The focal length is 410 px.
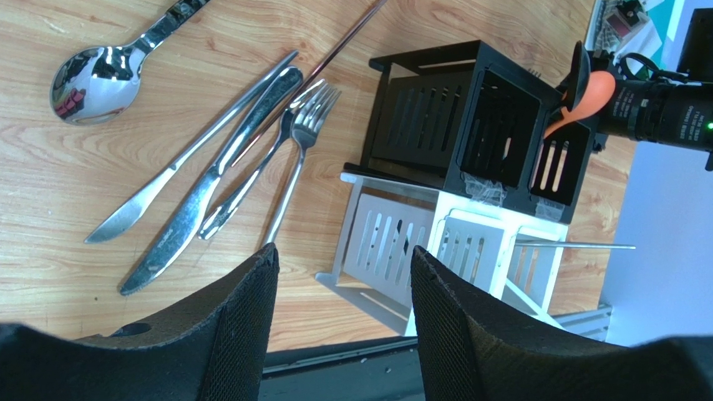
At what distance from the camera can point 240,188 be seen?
1.075 ft

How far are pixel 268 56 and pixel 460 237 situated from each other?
22.9 centimetres

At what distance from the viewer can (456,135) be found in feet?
0.94

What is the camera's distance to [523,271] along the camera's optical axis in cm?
41.1

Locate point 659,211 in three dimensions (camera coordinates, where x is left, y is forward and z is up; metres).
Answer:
(-0.553, 0.748, -0.019)

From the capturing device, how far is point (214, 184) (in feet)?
1.05

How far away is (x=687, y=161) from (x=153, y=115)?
847 millimetres

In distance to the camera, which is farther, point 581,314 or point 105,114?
point 581,314

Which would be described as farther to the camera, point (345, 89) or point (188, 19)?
point (345, 89)

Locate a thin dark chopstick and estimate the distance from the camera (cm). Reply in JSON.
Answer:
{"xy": [347, 39], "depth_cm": 36.7}

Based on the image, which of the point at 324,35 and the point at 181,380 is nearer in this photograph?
the point at 181,380

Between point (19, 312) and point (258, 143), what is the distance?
0.669 feet

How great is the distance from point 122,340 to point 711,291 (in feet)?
2.96

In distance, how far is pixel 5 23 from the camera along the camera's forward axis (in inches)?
9.23

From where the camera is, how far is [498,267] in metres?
0.34

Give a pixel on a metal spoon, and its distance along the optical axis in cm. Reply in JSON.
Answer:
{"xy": [91, 72], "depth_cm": 23.8}

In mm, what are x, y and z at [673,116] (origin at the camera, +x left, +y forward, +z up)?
(-281, 364, 75)

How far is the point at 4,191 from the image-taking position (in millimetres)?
247

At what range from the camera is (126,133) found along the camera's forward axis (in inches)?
11.05
